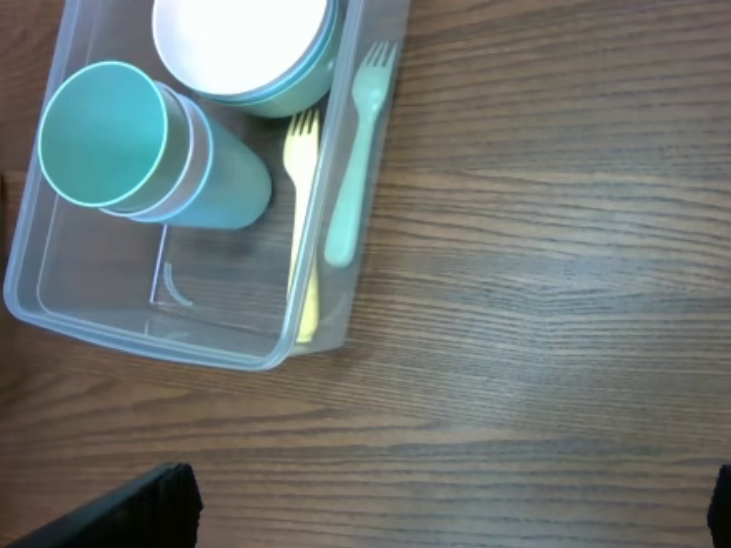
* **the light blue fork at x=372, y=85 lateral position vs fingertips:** Left 4.5 cm
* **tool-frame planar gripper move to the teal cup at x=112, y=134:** Left 19.3 cm, up 2.9 cm
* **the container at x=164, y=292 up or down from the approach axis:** Down
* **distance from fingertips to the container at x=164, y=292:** 36.9 cm
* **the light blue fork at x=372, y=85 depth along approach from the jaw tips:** 26.6 cm
